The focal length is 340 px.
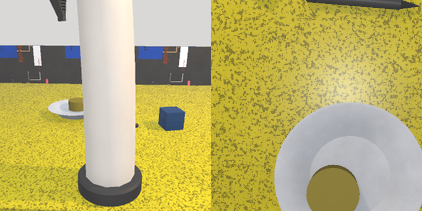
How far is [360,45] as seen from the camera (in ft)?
1.089

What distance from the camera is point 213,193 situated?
0.333 metres

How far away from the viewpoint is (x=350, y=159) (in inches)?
12.67

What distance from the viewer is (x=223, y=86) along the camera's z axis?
13.32 inches

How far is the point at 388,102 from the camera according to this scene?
12.87 inches
